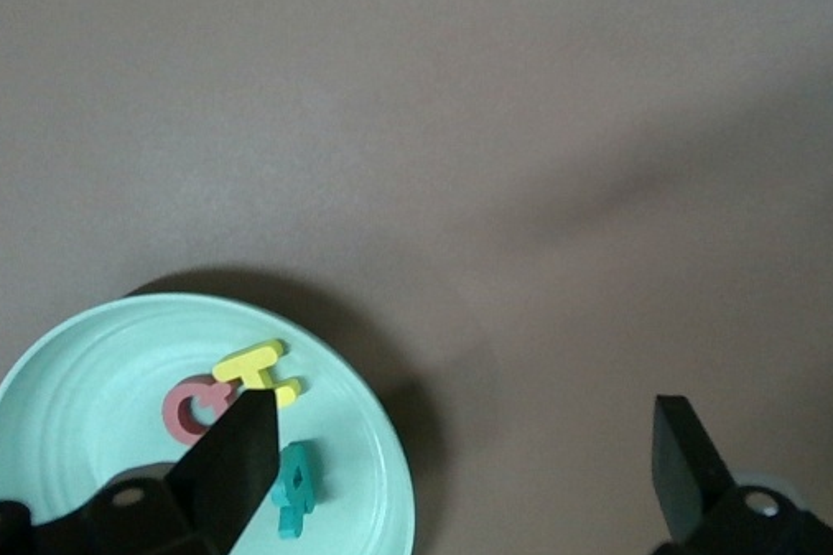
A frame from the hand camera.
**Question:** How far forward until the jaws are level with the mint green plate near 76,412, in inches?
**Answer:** It's 5.1in.

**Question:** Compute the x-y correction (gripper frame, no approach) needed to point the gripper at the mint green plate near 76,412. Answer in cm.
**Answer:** Shift 19.3cm left and 5.6cm down.

